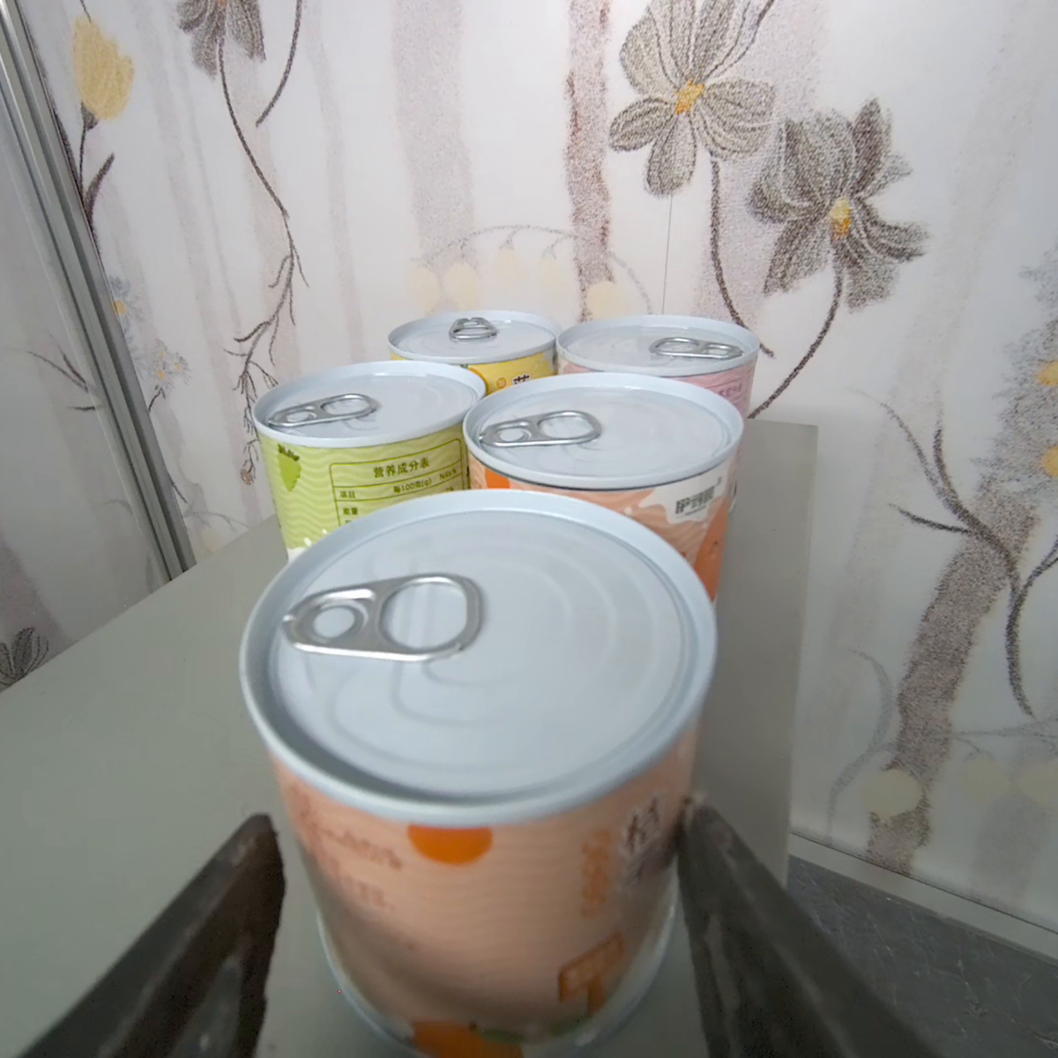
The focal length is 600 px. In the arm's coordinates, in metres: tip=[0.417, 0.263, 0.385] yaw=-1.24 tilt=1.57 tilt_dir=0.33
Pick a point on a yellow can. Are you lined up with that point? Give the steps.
Yellow can: at (494, 343)
Going straight down, the gripper lands at: (471, 848)
Error right in the image ≈ 0.014 m
Error up in the image ≈ 0.194 m
Image right, in the arm's axes = (cos(yaw), sin(yaw)) = (cos(-1.24), sin(-1.24)) = (0.325, -0.946)
Image up, in the arm's axes = (-sin(yaw), cos(yaw)) = (0.946, 0.325)
Move = error right × image right + error up × image up = 0.014 × (0.325, -0.946) + 0.194 × (0.946, 0.325) = (0.188, 0.050) m
Target = tip + move = (0.417, 0.263) + (0.188, 0.050) = (0.605, 0.313) m
Distance to move = √(0.188² + 0.050²) = 0.195 m
Lined up (within 0.02 m)? 0.195 ≥ 0.02, so no
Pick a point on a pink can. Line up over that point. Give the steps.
Pink can: at (699, 350)
Going straight down, the gripper lands at: (471, 848)
Error right in the image ≈ 0.088 m
Error up in the image ≈ 0.161 m
Image right, in the arm's axes = (cos(yaw), sin(yaw)) = (cos(-1.24), sin(-1.24)) = (0.325, -0.946)
Image up, in the arm's axes = (-sin(yaw), cos(yaw)) = (0.946, 0.325)
Move = error right × image right + error up × image up = 0.088 × (0.325, -0.946) + 0.161 × (0.946, 0.325) = (0.181, -0.031) m
Target = tip + move = (0.417, 0.263) + (0.181, -0.031) = (0.598, 0.232) m
Distance to move = √(0.181² + (-0.031)²) = 0.184 m
Lined up to begin with (within 0.02 m)? 0.184 ≥ 0.02, so no
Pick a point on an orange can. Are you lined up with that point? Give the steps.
Orange can: at (629, 443)
Going straight down, the gripper lands at: (471, 848)
Error right in the image ≈ 0.044 m
Error up in the image ≈ 0.084 m
Image right, in the arm's axes = (cos(yaw), sin(yaw)) = (cos(-1.24), sin(-1.24)) = (0.325, -0.946)
Image up, in the arm's axes = (-sin(yaw), cos(yaw)) = (0.946, 0.325)
Move = error right × image right + error up × image up = 0.044 × (0.325, -0.946) + 0.084 × (0.946, 0.325) = (0.094, -0.014) m
Target = tip + move = (0.417, 0.263) + (0.094, -0.014) = (0.511, 0.249) m
Distance to move = √(0.094² + (-0.014)²) = 0.095 m
Lined up (within 0.02 m)? 0.095 ≥ 0.02, so no
